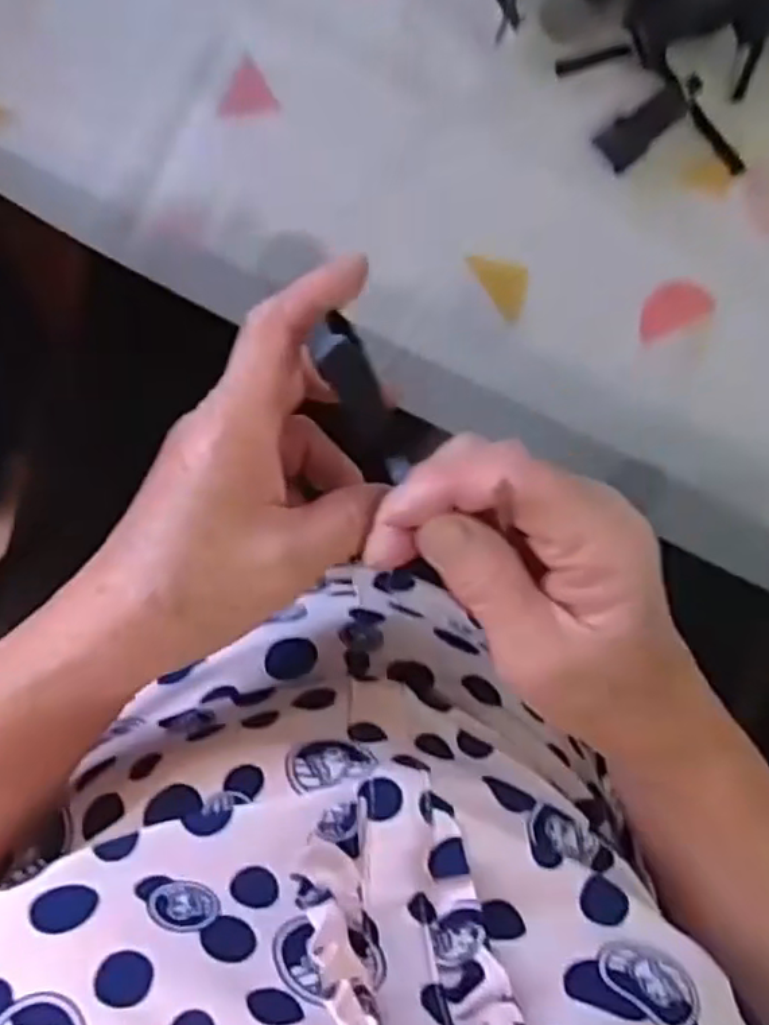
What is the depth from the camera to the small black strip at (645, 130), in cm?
36.0
